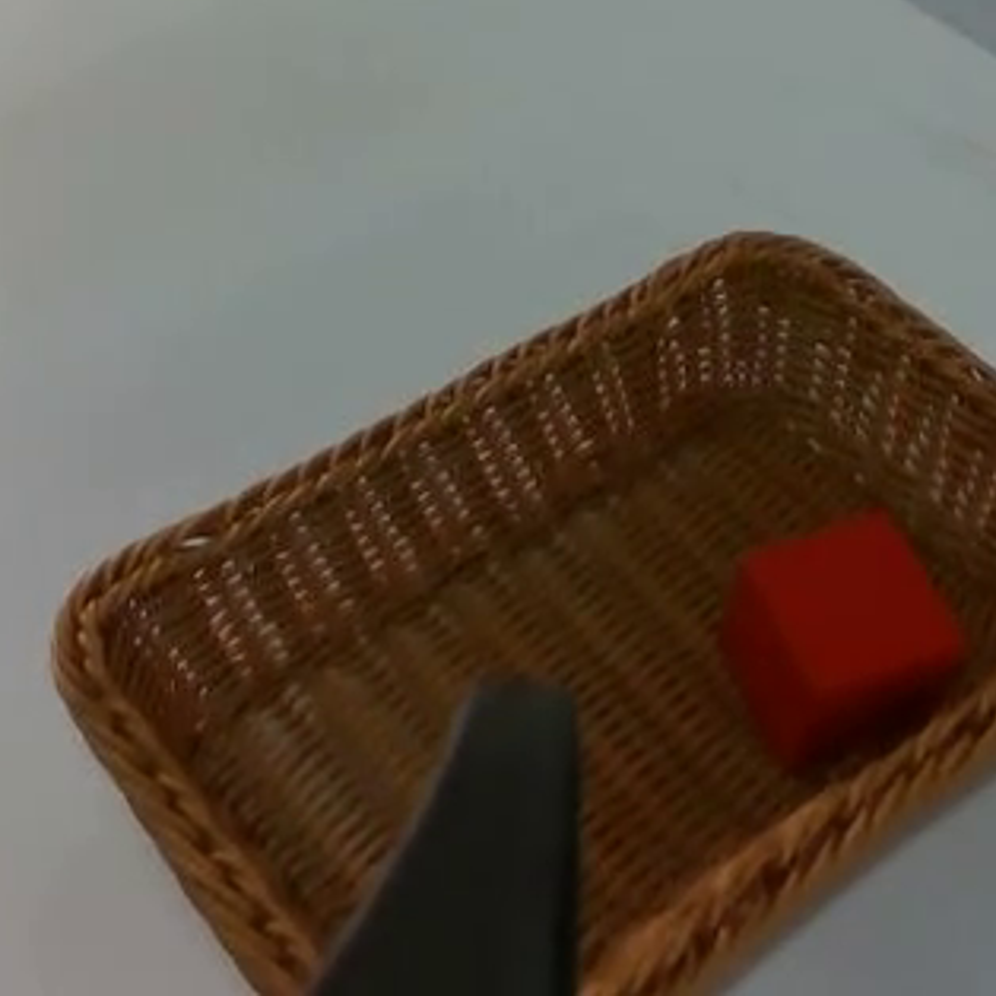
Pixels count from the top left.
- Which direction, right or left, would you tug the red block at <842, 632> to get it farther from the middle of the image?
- right
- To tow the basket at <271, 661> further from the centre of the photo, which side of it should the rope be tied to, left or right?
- left
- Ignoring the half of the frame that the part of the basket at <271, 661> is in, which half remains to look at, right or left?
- right
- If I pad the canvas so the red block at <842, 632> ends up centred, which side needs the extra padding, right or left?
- right
